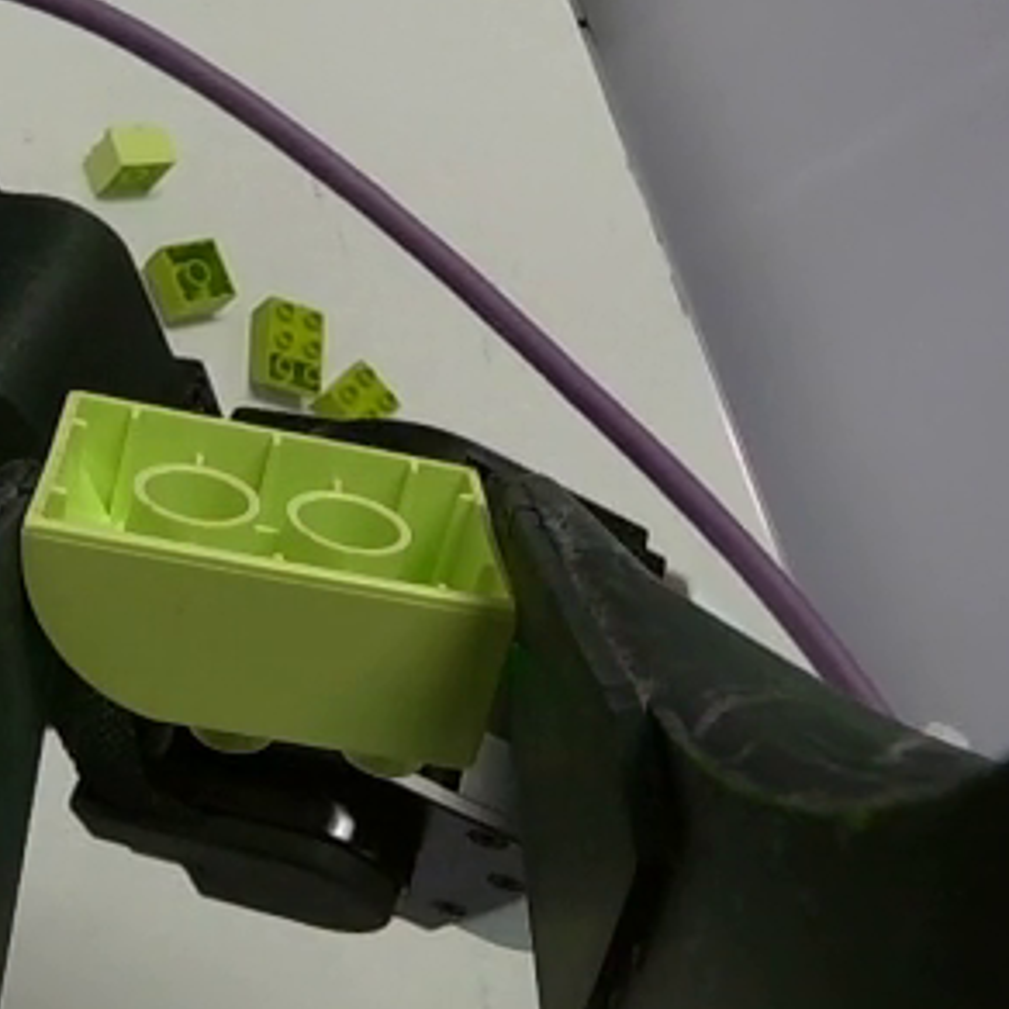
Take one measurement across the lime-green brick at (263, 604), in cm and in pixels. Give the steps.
Actual span ≈ 3.1 cm
Edges: (238, 741), (295, 432)
Span in pixels = sqrt((295 - 238)^2 + (741 - 432)^2) = 314 px
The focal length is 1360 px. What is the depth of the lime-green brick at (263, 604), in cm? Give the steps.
Depth = focal length * actual span / span in pixels = 1360 * 3.1 / 314 = 13.4 cm
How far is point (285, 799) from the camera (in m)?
0.219
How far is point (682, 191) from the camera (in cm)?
97.3
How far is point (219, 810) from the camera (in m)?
0.219
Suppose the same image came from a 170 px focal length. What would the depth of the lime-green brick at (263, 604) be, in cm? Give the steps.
Depth = focal length * actual span / span in pixels = 170 * 3.1 / 314 = 1.7 cm
